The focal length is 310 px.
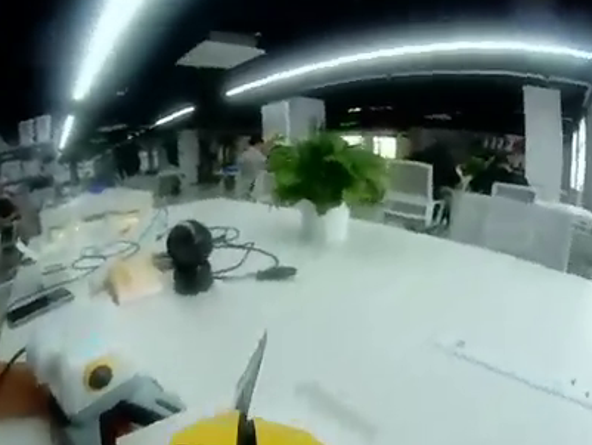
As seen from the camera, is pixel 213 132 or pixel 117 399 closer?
pixel 117 399

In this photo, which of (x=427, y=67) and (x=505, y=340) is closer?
(x=505, y=340)

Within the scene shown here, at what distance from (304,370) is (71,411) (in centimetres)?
27.6

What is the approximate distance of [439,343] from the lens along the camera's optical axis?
1.335 feet

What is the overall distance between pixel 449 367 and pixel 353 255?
494 millimetres

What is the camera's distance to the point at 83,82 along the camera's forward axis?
10.920 ft

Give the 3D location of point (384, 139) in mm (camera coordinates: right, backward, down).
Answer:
(1430, -4782, -1345)

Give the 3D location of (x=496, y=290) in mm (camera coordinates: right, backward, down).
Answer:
(454, -584, 132)

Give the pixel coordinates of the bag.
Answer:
(251, 371)

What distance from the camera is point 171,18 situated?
2626mm

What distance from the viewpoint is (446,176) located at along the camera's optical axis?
3.064m

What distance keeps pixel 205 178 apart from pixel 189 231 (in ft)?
16.601

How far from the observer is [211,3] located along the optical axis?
2509 mm

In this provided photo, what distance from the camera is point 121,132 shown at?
15.181ft

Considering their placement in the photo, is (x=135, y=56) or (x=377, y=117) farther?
(x=377, y=117)

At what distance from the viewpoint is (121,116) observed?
4.576 metres

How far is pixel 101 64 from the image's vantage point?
3093mm

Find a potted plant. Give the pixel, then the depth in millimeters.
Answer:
(325,175), 806 millimeters

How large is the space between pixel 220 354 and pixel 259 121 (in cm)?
553.7

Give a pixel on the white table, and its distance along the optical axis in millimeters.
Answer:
(480, 389), 299 millimeters
